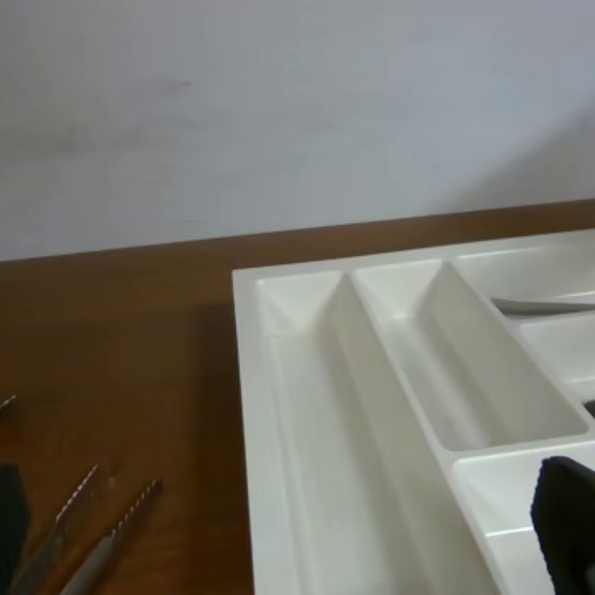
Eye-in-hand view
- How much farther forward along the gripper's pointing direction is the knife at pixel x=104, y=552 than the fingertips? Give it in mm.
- Estimated 119 mm.
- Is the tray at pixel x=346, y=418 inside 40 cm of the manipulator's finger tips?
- yes
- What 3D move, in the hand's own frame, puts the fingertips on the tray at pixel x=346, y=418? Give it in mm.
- Move the gripper 41 mm right, 154 mm down and 212 mm forward.
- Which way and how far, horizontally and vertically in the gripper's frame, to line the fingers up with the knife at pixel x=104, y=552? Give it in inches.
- It's 3.7 in left and 6.6 in down.
